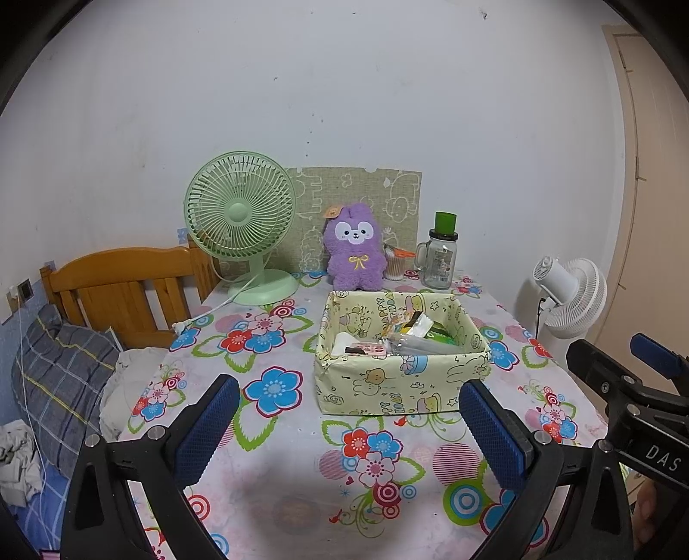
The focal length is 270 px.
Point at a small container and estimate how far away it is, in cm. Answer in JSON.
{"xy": [393, 264], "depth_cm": 65.5}
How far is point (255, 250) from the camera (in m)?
0.485
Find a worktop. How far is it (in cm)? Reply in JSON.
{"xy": [276, 486], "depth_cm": 21.4}
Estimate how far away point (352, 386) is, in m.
0.267
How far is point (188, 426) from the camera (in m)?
0.070
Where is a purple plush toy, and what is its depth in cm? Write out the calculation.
Position in the image: (355, 247)
Opposite edges: (328, 252), (382, 245)
Apparent size = √((382 - 328)² + (252 - 245)²) = 54 px
True size ≈ 12.7 cm
Distance from the camera = focal length × true size / apparent size = 270 × 12.7 / 54 = 63.5 cm
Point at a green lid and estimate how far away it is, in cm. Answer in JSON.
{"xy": [445, 223], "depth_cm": 56.4}
